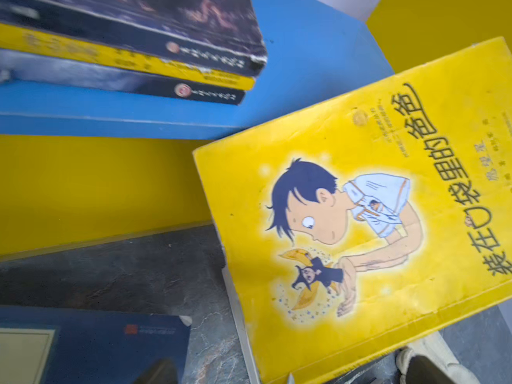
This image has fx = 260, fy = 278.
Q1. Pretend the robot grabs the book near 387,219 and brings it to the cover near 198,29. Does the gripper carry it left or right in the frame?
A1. left

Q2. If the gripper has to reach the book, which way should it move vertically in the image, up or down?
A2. up

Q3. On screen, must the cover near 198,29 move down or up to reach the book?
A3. down

